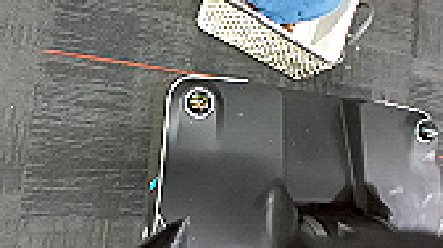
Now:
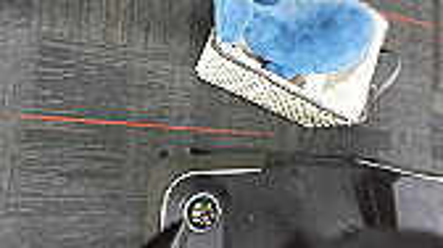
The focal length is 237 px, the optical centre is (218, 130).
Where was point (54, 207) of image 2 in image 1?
[71, 130]
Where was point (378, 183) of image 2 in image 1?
[349, 107]
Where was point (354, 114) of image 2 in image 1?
[333, 56]
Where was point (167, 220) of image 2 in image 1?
[171, 107]
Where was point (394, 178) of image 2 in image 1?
[361, 102]
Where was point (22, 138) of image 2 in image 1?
[44, 69]
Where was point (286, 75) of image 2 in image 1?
[276, 20]
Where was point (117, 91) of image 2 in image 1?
[126, 34]
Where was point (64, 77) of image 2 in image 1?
[81, 20]
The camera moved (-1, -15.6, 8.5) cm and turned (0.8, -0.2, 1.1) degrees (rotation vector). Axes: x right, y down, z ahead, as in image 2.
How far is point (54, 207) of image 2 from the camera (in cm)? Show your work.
Match in image 1: (71, 130)
Lens distortion: small
With the camera's turn undone = (71, 130) rotated by (-0.8, 0.2, -1.1) degrees = (72, 136)
Parallax in y = 136 - 207 = -71 px
Pixels from centre = 136 - 130 = 6 px
Depth = (focal length * move down - pixels from centre * move ahead) / parallax = (237 * (-15.6) - 6 * 8.5) / (-71) = (-3697.2 - 51) / (-71) = -3748.2 / (-71) = 52.8 cm
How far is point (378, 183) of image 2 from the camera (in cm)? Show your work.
Match in image 1: (349, 107)
Lens distortion: small
With the camera's turn undone = (349, 107) rotated by (-0.8, 0.2, -1.1) degrees = (349, 108)
Parallax in y = 108 - 183 = -75 px
Pixels from centre = 108 - 130 = -22 px
Depth = (focal length * move down - pixels from centre * move ahead) / parallax = (237 * (-15.6) - (-22) * 8.5) / (-75) = (-3697.2 - (-187)) / (-75) = -3510.2 / (-75) = 46.8 cm
